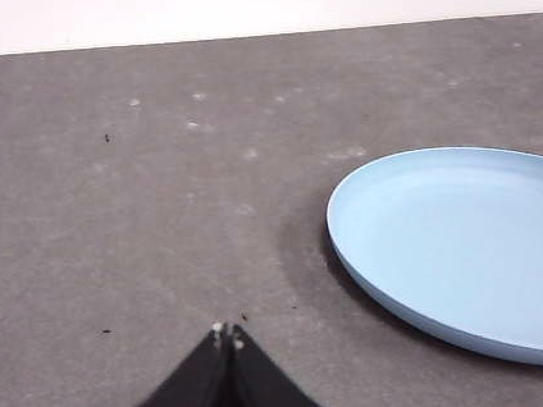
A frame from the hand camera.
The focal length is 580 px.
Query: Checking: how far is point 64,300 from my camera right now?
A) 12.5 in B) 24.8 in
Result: A
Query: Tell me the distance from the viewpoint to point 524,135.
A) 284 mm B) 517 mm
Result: B
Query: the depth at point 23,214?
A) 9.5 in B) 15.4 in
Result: B
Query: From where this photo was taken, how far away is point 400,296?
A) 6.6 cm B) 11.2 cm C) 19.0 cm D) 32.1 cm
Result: D
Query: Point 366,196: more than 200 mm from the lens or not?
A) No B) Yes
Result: B
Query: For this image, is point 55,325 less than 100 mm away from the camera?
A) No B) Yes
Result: A
